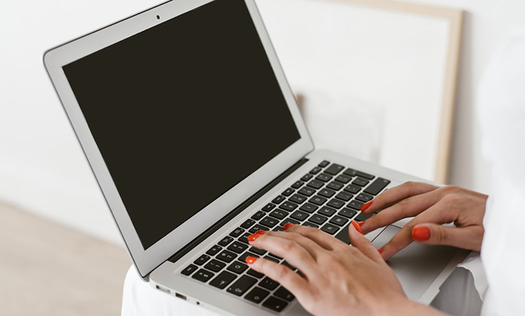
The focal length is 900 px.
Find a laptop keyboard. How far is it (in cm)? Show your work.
Pixel: (295, 207)
Edges: (210, 284), (369, 174)
Size in pixels = √((369 − 210)² + (284 − 174)²) = 193 px
Physical size ≈ 21.1 cm
Distance from the camera = focal length × physical size ÷ size in pixels = 900 × 21.1 ÷ 193 = 98.4 cm
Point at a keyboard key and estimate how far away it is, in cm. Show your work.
Pixel: (358, 173)
Edges: (344, 170), (374, 177)
Size in pixels = √((374 − 344)² + (177 − 170)²) = 31 px
Physical size ≈ 3.7 cm
Distance from the camera = focal length × physical size ÷ size in pixels = 900 × 3.7 ÷ 31 = 107.4 cm
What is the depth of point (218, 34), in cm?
103.3
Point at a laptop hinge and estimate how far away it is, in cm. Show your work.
Pixel: (235, 211)
Edges: (170, 261), (307, 159)
Size in pixels = √((307 − 170)² + (261 − 159)²) = 171 px
Physical size ≈ 18.8 cm
Distance from the camera = focal length × physical size ÷ size in pixels = 900 × 18.8 ÷ 171 = 98.9 cm
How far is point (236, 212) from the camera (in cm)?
99.9
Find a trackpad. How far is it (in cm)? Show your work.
Pixel: (416, 263)
Edges: (374, 239), (438, 274)
Size in pixels = √((438 − 374)² + (274 − 239)²) = 73 px
Physical size ≈ 7.4 cm
Distance from the camera = focal length × physical size ÷ size in pixels = 900 × 7.4 ÷ 73 = 91.2 cm
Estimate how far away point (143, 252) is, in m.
0.90
